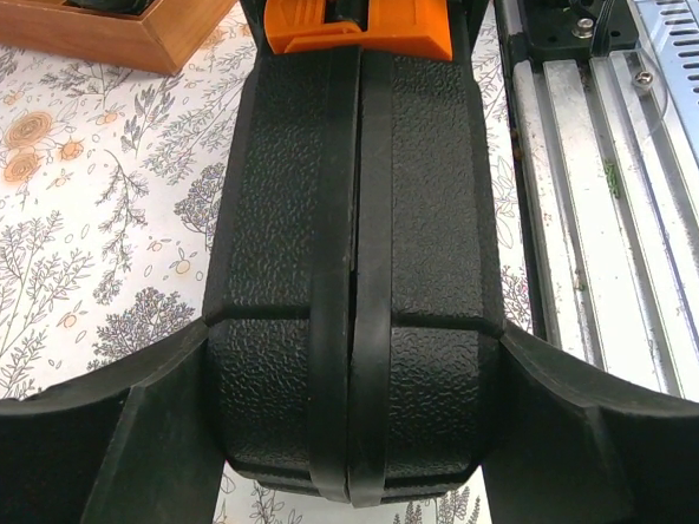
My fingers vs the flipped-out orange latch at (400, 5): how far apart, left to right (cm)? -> right: 1.4
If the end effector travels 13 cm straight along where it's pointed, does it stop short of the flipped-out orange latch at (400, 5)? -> No
